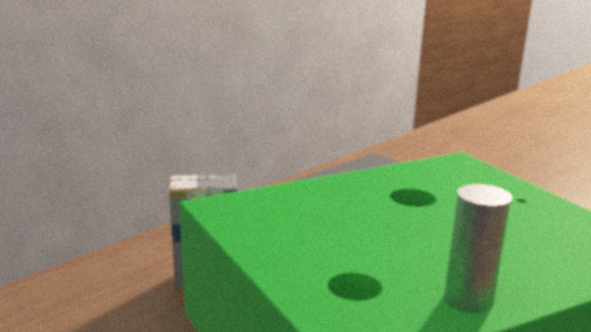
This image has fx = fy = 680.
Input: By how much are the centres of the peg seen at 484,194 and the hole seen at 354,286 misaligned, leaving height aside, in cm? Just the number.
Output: 4.0
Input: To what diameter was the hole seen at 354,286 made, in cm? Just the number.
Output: 2.0
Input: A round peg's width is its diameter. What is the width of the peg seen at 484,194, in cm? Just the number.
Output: 1.7
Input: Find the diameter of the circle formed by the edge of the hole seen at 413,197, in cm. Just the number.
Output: 2.2
